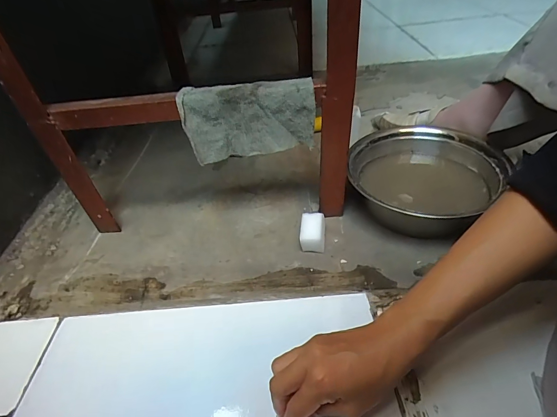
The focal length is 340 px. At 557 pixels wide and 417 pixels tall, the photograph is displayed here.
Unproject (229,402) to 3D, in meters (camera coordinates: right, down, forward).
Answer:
(-0.051, 0.202, 0.354)

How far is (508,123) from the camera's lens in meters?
0.48

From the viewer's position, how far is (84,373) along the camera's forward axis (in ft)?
1.27

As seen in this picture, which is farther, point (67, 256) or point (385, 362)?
point (67, 256)

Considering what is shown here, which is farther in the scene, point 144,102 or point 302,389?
point 144,102

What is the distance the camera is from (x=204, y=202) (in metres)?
0.60

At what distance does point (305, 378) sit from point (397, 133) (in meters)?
0.45

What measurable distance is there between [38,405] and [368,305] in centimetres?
38.4

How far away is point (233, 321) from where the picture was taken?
426 mm

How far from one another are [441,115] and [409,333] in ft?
1.43

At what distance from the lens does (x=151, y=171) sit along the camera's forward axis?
68.4cm

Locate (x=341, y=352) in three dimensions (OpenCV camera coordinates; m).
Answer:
(0.055, 0.124, 0.294)

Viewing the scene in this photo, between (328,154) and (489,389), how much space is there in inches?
12.79

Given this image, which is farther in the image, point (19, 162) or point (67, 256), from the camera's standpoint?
point (19, 162)

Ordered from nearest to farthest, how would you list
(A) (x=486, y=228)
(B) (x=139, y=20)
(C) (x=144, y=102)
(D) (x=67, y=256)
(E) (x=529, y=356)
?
(A) (x=486, y=228), (E) (x=529, y=356), (C) (x=144, y=102), (D) (x=67, y=256), (B) (x=139, y=20)

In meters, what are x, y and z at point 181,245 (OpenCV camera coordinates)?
(-0.150, 0.057, 0.527)

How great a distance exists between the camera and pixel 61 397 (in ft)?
1.21

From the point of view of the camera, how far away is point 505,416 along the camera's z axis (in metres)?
0.32

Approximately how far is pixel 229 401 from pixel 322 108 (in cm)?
35.3

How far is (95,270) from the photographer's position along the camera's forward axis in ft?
1.64

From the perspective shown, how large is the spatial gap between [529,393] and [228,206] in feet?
1.50

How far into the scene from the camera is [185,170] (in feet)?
2.16

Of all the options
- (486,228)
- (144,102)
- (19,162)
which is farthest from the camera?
(19,162)
